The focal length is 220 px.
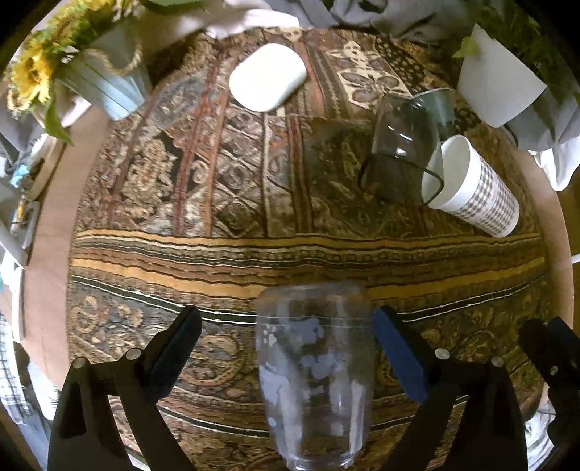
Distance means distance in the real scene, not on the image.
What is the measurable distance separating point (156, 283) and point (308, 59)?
0.358 meters

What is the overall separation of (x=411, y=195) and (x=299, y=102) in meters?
0.165

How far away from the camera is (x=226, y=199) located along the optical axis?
0.632ft

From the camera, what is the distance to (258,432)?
5.35 inches

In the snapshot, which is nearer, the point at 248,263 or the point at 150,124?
the point at 248,263

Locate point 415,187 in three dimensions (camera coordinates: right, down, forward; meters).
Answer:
(0.103, -0.046, 0.155)

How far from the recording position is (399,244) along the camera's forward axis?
0.174m

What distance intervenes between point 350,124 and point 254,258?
6.87 inches

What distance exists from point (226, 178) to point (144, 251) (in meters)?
0.106

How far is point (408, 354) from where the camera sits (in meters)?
0.069

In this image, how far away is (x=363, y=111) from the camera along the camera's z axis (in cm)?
21.7

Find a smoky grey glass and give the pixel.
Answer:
(406, 134)

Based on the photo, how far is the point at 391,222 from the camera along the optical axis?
0.179 m

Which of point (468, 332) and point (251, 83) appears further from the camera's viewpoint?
point (251, 83)

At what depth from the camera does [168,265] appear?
0.179 m

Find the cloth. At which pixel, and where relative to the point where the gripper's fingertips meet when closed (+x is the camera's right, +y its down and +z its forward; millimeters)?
(254, 250), offset (-27, -30, 48)

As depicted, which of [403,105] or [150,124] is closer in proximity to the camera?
[403,105]

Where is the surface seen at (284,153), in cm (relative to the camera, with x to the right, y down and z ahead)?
(-0.4, -8.8, 20.3)

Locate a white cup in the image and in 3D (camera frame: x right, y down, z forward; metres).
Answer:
(475,188), at (0.141, -0.042, 0.120)

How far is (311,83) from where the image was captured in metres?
0.233
